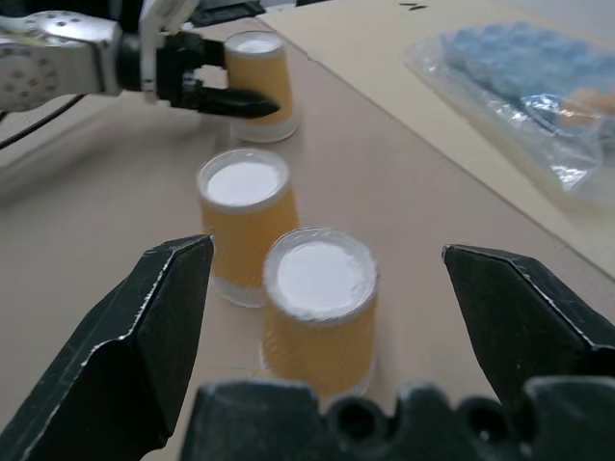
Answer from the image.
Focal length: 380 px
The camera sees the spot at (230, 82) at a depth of 34.5 cm.
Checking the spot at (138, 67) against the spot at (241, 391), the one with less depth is the spot at (241, 391).
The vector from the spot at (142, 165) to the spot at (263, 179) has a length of 19.2 cm.
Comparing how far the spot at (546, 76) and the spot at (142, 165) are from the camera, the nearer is the spot at (142, 165).
